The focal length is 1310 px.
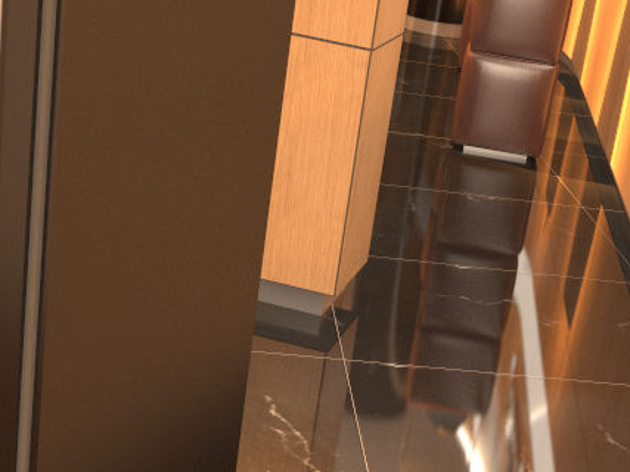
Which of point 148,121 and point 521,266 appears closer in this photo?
point 148,121

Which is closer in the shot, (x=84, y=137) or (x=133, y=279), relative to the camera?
(x=84, y=137)

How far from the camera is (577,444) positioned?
3785 mm

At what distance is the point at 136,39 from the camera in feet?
2.51

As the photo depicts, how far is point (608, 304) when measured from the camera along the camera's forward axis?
495cm

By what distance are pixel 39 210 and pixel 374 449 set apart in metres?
2.97

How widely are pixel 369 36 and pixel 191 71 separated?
3.28 meters

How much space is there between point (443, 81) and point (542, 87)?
1.83 metres

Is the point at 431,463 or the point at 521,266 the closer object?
the point at 431,463

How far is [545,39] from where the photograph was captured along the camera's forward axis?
21.6 feet

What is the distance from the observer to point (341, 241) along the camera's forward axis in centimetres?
430

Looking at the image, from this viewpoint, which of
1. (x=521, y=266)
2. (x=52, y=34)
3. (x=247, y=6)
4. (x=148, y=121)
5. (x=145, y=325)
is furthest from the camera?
(x=521, y=266)

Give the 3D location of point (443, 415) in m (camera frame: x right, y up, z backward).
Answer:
(0.38, -0.53, -3.86)

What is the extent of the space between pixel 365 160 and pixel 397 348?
2.07 feet

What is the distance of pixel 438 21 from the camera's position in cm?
1002

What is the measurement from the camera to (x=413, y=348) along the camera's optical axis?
4.30 m

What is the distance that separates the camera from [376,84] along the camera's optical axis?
425 centimetres

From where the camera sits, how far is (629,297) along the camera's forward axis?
5.06 metres

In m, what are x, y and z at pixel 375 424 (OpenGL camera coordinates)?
(0.17, -0.54, -3.75)

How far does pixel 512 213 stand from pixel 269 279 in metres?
1.85

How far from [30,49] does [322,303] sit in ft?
12.4

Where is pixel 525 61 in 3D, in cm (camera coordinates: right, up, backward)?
(108, 89, -667)

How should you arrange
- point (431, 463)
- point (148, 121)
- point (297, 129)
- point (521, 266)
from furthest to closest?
1. point (521, 266)
2. point (297, 129)
3. point (431, 463)
4. point (148, 121)
